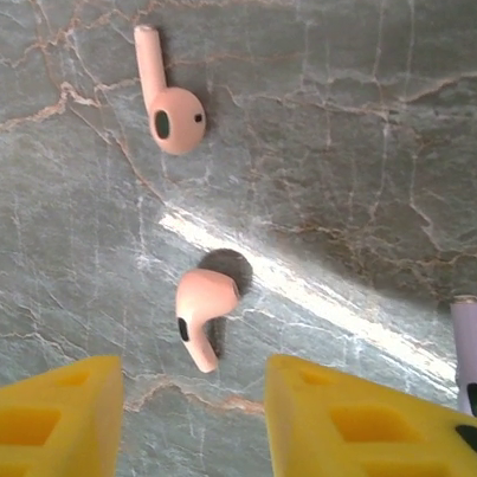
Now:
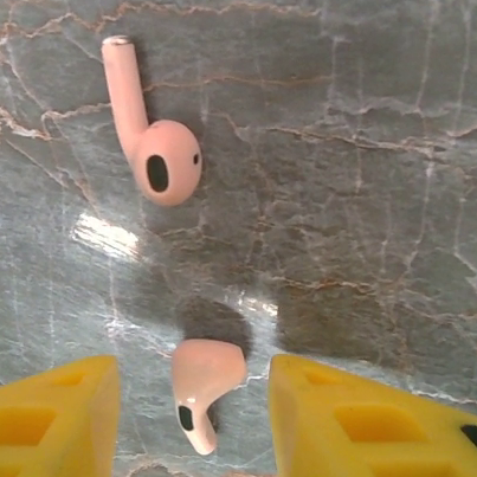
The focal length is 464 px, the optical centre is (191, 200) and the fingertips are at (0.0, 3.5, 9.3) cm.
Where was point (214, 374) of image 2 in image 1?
[211, 298]
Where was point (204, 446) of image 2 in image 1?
[203, 362]
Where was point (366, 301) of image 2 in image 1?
[338, 246]
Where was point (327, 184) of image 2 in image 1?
[303, 142]
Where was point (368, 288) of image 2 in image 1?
[339, 233]
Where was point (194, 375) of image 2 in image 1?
[194, 296]
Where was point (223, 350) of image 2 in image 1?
[221, 281]
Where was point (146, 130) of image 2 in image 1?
[160, 94]
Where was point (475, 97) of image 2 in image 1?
[421, 68]
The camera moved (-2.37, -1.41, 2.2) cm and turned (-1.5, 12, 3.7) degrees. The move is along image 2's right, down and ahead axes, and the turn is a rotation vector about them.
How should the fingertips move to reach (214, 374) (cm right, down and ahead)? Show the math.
Same point in image 1: (211, 298)
Lens distortion: small
Corrected for the turn = (211, 298) rotated by (1.5, -12, -3.7) degrees = (119, 288)
Shift in x = 119 - 214 = -95 px
Pixels from centre = 119 - 191 = -72 px
Depth = (focal length × move right - pixels from centre × move ahead) / shift = (464 × (-2.37) - (-72) × 2.2) / (-95) = (-1099.68 - (-158.4)) / (-95) = -941.28 / (-95) = 9.9 cm
Right of the camera = (x - centre x) × depth / focal length = (214 - 191) × 9.9 / 464 = 0.5 cm
Down from the camera = (y - centre y) × depth / focal length = (374 - 200) × 9.9 / 464 = 3.7 cm
From the fingertips = (right, down, depth) - fingertips = (0.5, 3.7, 9.9) - (0.0, 3.5, 9.3) = (0.5, 0.2, 0.6) cm
Between the fingers? yes
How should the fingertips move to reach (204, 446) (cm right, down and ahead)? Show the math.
Same point in image 1: (203, 362)
Lens distortion: small
Corrected for the turn = (203, 362) rotated by (1.5, -12, -3.7) degrees = (115, 353)
Shift in y = 353 - 446 = -93 px
Pixels from centre = 353 - 200 = 153 px
Depth = (focal length × move down - pixels from centre × move ahead) / shift = (464 × (-1.41) - 153 × 2.2) / (-93) = (-654.24 - 336.6) / (-93) = -990.84 / (-93) = 10.7 cm
Right of the camera = (x - centre x) × depth / focal length = (204 - 191) × 10.7 / 464 = 0.3 cm
Down from the camera = (y - centre y) × depth / focal length = (446 - 200) × 10.7 / 464 = 5.7 cm
From the fingertips = (right, down, depth) - fingertips = (0.3, 5.7, 10.7) - (0.0, 3.5, 9.3) = (0.3, 2.2, 1.4) cm
Between the fingers? no
